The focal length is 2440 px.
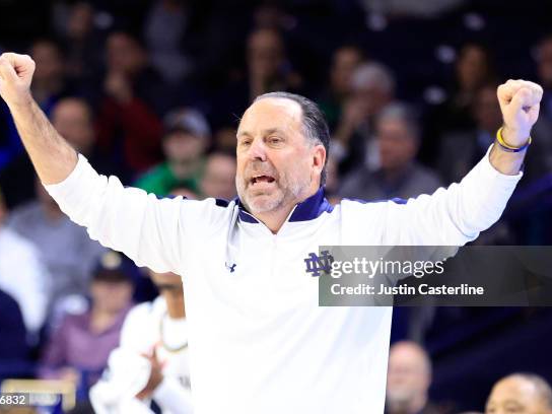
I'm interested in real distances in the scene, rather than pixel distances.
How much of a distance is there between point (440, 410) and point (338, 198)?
9.81 ft

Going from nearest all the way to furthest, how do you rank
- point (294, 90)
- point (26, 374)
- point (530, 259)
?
point (530, 259)
point (26, 374)
point (294, 90)

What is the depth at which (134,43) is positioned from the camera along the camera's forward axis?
643 inches

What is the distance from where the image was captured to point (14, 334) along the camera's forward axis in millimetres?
12165

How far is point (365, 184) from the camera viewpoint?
13300mm

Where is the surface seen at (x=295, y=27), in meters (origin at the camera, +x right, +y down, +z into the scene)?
(0.13, -1.20, 16.30)

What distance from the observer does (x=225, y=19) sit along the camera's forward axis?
1659 centimetres

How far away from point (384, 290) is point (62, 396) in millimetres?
2862

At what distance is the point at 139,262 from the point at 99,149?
797cm

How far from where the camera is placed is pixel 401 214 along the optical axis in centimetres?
688

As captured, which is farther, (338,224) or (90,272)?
(90,272)

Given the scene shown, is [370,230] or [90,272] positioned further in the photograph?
[90,272]

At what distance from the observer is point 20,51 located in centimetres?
1685

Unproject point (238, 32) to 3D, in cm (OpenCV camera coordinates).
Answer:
(-25, -117, 1637)

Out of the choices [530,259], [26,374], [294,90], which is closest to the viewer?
[530,259]

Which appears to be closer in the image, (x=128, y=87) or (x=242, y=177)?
(x=242, y=177)

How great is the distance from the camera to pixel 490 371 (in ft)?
38.6

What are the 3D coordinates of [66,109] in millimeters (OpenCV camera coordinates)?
(-1271, -594, 14790)

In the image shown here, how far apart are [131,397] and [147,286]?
3.65 metres

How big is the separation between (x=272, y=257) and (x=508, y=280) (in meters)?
2.02

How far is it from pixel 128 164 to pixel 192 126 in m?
0.98

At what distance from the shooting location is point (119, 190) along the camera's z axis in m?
7.03

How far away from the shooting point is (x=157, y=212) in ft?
23.4
